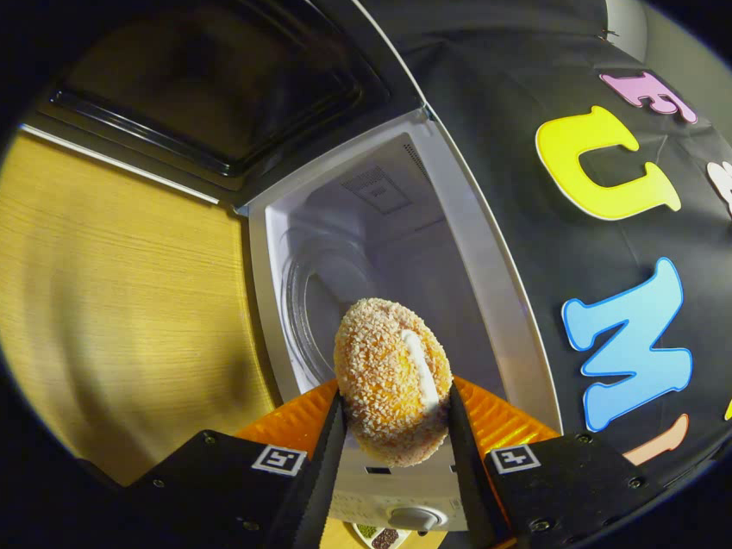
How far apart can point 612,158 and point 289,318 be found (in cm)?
66.8

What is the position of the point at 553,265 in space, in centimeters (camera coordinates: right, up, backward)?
(33.0, 1.5, -40.7)

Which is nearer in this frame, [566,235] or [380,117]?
[380,117]

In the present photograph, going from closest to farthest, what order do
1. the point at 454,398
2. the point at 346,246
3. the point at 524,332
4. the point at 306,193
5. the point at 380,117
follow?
1. the point at 454,398
2. the point at 524,332
3. the point at 380,117
4. the point at 306,193
5. the point at 346,246

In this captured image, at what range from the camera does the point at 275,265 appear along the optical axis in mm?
262

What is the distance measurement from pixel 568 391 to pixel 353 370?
0.497 meters

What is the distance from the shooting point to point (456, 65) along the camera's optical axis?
0.417m

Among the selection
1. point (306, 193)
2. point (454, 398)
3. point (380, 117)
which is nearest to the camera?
point (454, 398)

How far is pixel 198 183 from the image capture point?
0.217 m

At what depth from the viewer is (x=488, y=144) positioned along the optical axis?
18.07 inches

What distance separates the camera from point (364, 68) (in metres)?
0.139

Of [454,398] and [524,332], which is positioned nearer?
[454,398]

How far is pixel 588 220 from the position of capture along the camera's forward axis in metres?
0.380

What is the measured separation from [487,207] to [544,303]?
0.359 metres

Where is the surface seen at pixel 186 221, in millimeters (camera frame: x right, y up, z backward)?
(-182, 57, -229)

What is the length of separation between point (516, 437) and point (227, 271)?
0.284 metres

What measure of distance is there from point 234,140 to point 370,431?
10.18 inches

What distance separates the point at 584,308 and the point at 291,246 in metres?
0.490

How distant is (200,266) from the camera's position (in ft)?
0.767

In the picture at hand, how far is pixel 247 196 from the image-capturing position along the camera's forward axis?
10.33 inches

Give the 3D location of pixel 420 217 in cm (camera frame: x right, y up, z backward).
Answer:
(8.8, 10.5, -43.5)

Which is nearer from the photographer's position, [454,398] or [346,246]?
[454,398]

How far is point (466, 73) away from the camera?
42.2 centimetres
